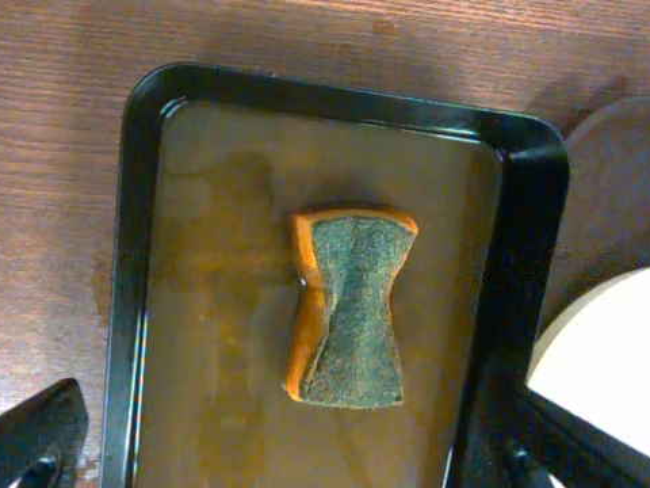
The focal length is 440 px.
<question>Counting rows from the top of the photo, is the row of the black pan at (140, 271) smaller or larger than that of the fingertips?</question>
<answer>smaller</answer>
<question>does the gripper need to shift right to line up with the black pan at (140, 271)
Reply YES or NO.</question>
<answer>NO</answer>
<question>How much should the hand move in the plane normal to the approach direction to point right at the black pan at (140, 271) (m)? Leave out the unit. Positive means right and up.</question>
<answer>-0.071, -0.033</answer>
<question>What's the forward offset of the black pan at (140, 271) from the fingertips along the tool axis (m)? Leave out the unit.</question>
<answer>0.113</answer>
